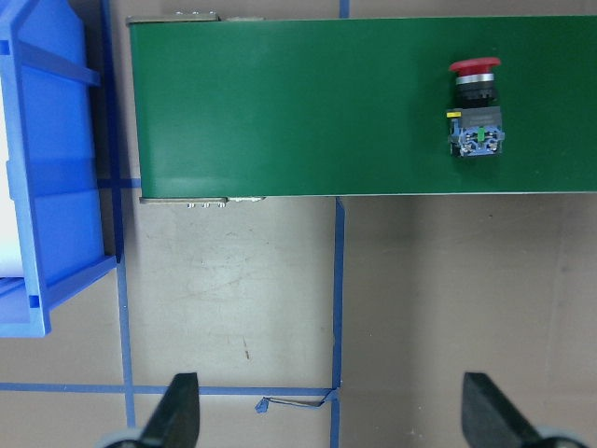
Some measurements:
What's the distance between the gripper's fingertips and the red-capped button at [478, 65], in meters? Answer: 0.306 metres.
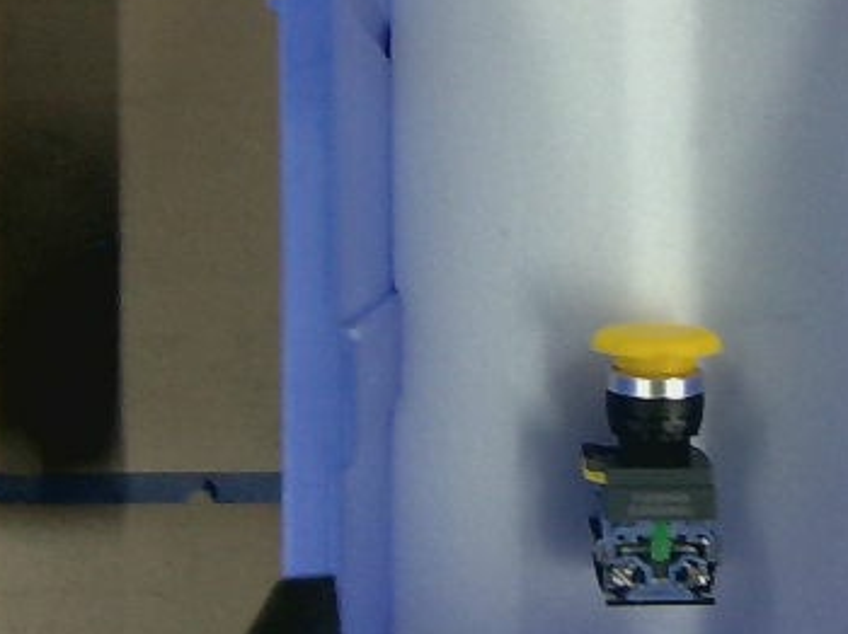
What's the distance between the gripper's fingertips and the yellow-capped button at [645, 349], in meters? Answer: 0.167 metres.
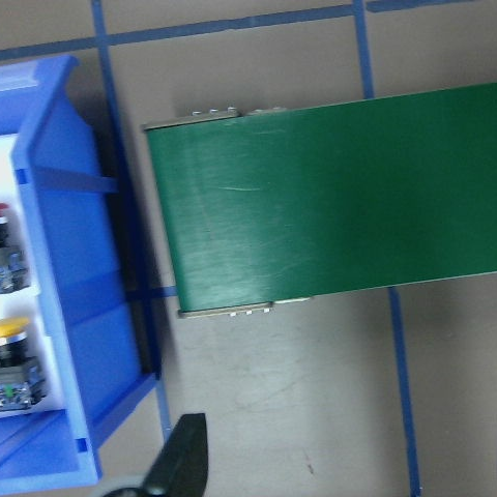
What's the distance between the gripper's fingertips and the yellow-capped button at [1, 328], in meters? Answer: 0.383 metres.
